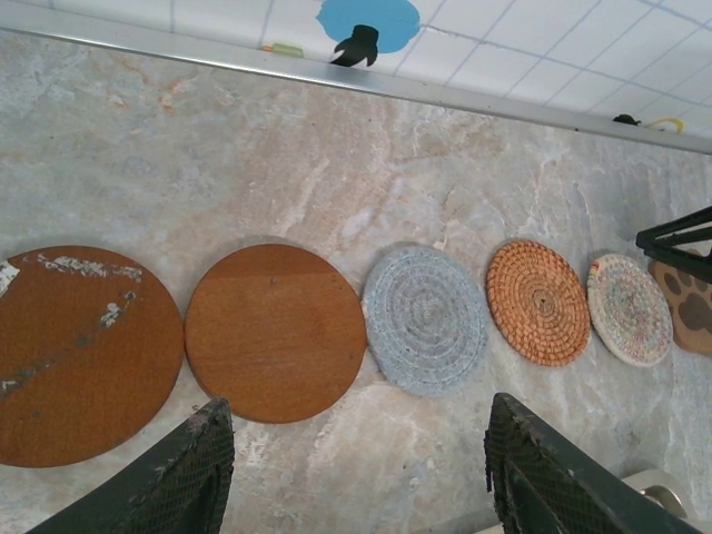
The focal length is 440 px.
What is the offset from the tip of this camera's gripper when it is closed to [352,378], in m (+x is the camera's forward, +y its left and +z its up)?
(0.172, 0.003, -0.034)

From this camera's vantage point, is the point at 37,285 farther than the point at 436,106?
No

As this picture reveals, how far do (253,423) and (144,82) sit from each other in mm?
236

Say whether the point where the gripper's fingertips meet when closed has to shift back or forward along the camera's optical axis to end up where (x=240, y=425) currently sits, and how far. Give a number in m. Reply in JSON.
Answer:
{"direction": "forward", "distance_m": 0.149}

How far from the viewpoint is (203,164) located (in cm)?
29.1

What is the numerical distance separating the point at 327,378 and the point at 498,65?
1.181 feet

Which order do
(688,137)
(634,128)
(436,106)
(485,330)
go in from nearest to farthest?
(485,330)
(436,106)
(634,128)
(688,137)

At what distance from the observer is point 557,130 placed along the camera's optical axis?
464mm

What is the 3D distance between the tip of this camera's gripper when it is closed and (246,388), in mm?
162

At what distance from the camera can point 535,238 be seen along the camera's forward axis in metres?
0.39

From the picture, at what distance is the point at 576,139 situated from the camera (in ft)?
1.55

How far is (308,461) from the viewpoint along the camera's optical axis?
0.825 ft

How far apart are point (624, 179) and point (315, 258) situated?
39.2 cm

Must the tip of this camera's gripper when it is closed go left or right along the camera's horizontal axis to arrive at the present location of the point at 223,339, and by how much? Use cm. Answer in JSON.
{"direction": "left", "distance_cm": 7.6}

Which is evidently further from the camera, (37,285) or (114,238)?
(114,238)

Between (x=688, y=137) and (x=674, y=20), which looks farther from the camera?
(x=688, y=137)

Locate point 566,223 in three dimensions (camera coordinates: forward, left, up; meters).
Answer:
(0.416, -0.203, 0.044)

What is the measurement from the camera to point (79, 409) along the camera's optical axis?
0.21m

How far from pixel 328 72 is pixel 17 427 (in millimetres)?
337

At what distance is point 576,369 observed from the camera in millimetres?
356

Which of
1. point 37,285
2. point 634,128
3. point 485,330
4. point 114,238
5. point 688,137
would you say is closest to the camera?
point 37,285

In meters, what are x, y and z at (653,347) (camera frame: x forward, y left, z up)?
(0.390, -0.270, -0.071)

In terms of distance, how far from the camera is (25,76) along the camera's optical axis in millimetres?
265

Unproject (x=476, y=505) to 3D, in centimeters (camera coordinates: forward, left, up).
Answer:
(28.2, -7.9, -15.4)

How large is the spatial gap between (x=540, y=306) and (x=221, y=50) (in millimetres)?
330

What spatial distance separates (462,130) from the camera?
404 mm

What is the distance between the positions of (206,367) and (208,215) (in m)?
0.10
